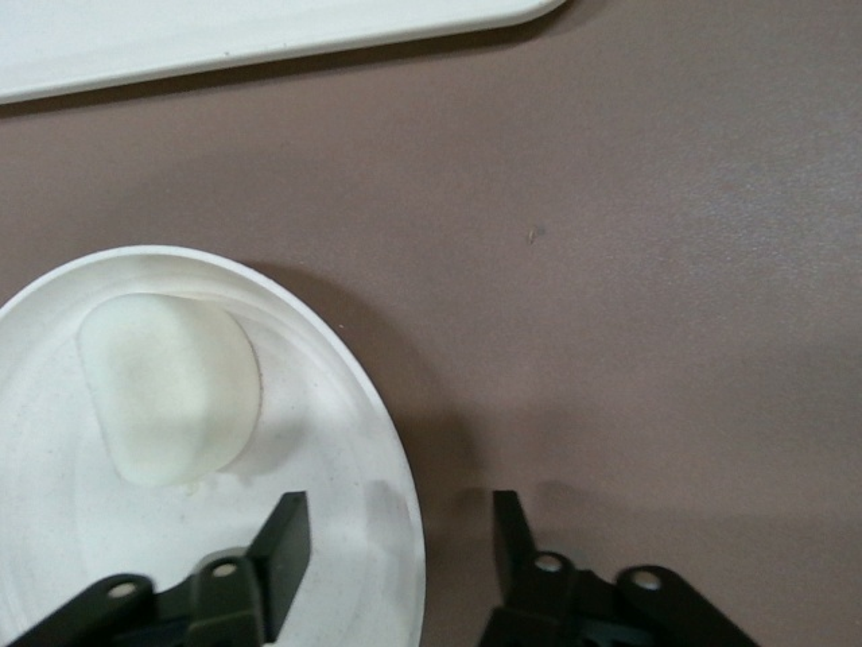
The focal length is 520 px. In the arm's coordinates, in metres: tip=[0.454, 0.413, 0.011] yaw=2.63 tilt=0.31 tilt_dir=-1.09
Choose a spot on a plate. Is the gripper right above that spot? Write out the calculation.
Plate: pixel (78, 526)
Where the gripper would land: (400, 515)
Offset right in the picture ≈ -0.136 m
Offset up in the picture ≈ -0.015 m
Picture right, in the arm's axes = (cos(yaw), sin(yaw)) = (cos(2.63), sin(2.63)) = (-0.872, 0.490)
Picture up, in the arm's axes = (-sin(yaw), cos(yaw)) = (-0.490, -0.872)
Move = offset right * picture right + offset up * picture up = -0.136 * (-0.872, 0.490) + (-0.015) * (-0.490, -0.872) = (0.126, -0.054) m
Goal = tip + move = (0.454, 0.413) + (0.126, -0.054) = (0.580, 0.359) m
Distance to move = sqrt(0.126^2 + (-0.054)^2) = 0.137 m
Lined up (within 0.02 m)? 0.137 >= 0.02, so no
